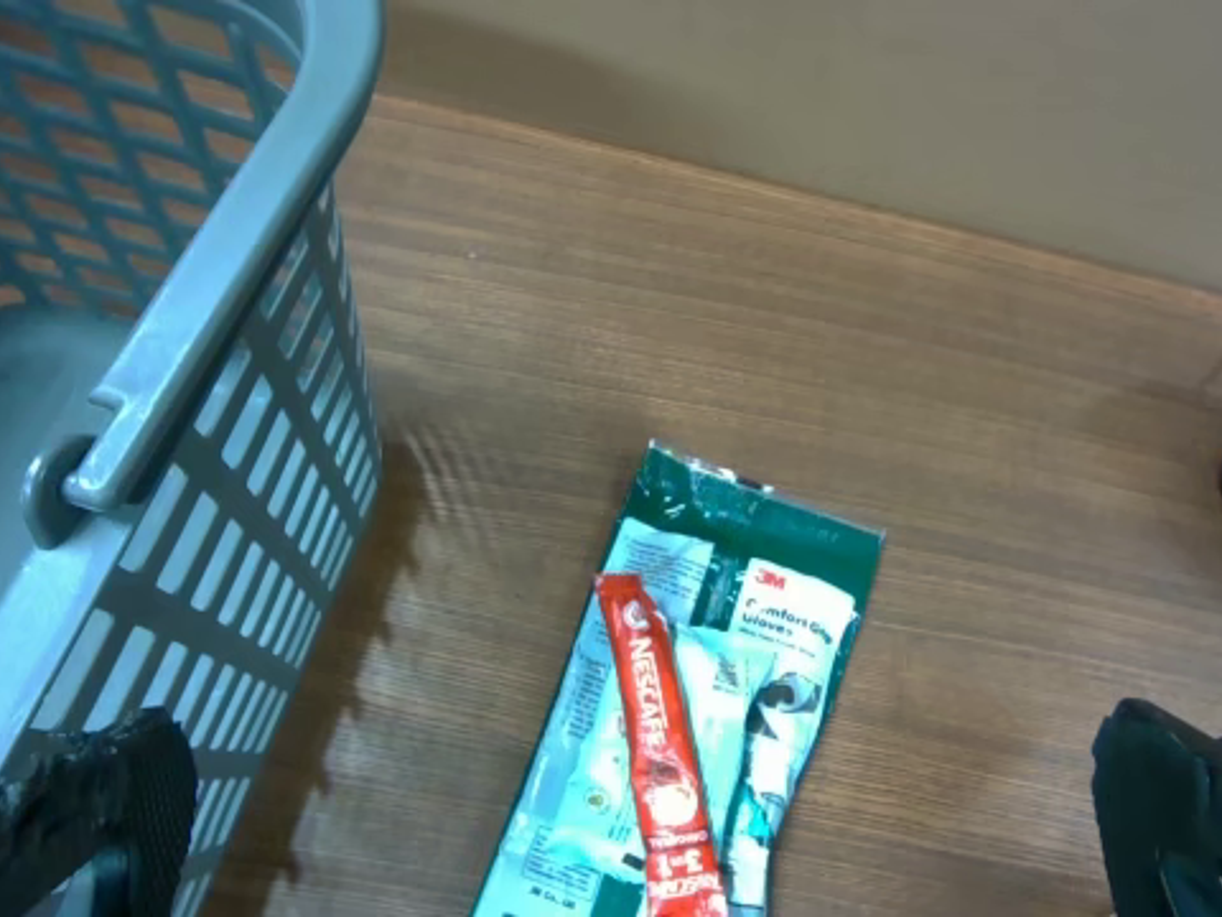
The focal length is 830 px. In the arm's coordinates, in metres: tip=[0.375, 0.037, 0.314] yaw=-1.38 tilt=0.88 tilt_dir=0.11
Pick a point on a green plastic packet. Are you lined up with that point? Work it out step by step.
Green plastic packet: pixel (754, 569)
Going straight down, the gripper lands at: (595, 807)
Error right in the image ≈ 0.078 m
Error up in the image ≈ 0.115 m
Image right, in the arm's axes = (cos(yaw), sin(yaw)) = (cos(-1.38), sin(-1.38)) = (0.190, -0.982)
Image up, in the arm's axes = (-sin(yaw), cos(yaw)) = (0.982, 0.190)
Move = error right × image right + error up × image up = 0.078 × (0.190, -0.982) + 0.115 × (0.982, 0.190) = (0.128, -0.055) m
Goal = tip + move = (0.375, 0.037) + (0.128, -0.055) = (0.503, -0.018) m
Length of the move = √(0.128² + (-0.055)²) = 0.139 m
Lined up (within 0.02 m)? 0.139 ≥ 0.02, so no
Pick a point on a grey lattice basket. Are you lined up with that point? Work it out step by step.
Grey lattice basket: pixel (115, 434)
Going straight down, the gripper lands at: (595, 807)
Error right in the image ≈ -0.096 m
Error up in the image ≈ 0.056 m
Image right, in the arm's axes = (cos(yaw), sin(yaw)) = (cos(-1.38), sin(-1.38)) = (0.190, -0.982)
Image up, in the arm's axes = (-sin(yaw), cos(yaw)) = (0.982, 0.190)
Move = error right × image right + error up × image up = -0.096 × (0.190, -0.982) + 0.056 × (0.982, 0.190) = (0.037, 0.105) m
Goal = tip + move = (0.375, 0.037) + (0.037, 0.105) = (0.412, 0.142) m
Length of the move = √(0.037² + 0.105²) = 0.111 m
Lined up (within 0.02 m)? 0.111 ≥ 0.02, so no
